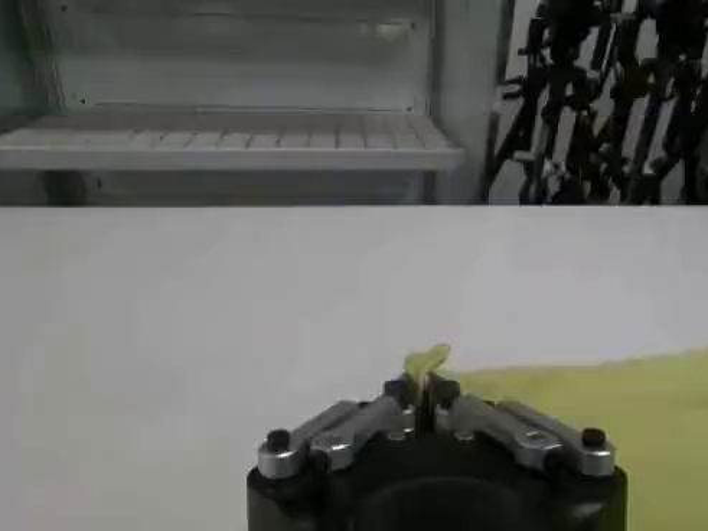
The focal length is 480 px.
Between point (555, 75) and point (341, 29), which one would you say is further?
point (341, 29)

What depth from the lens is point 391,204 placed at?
1.303 metres

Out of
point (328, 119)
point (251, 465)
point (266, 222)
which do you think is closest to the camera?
point (251, 465)

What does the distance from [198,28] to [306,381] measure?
112.9 centimetres

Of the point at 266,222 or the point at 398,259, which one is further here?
the point at 266,222

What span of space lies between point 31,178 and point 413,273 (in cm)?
113.1

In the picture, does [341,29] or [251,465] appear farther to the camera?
[341,29]

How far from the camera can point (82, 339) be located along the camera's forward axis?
297 mm

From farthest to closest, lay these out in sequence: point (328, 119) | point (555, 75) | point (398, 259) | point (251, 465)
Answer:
point (328, 119) > point (555, 75) > point (398, 259) > point (251, 465)

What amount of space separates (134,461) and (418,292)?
20.6 cm

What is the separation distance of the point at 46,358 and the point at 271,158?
0.677m

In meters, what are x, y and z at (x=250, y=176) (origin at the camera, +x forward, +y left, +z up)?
(1.239, 0.261, 0.225)

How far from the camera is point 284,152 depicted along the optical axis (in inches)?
35.74

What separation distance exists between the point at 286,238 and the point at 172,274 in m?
0.101

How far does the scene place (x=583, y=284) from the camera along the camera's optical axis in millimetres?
360

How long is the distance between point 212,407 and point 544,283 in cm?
25.4

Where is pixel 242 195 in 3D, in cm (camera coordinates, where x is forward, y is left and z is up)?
(128.1, 28.9, 18.3)

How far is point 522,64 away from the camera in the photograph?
1.114 m

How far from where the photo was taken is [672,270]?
1.248 feet

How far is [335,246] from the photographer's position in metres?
0.417

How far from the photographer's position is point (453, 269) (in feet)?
1.249

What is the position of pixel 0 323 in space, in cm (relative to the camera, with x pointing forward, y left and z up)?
(31.3, 21.9, -3.7)

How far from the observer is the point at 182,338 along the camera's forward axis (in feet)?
0.980
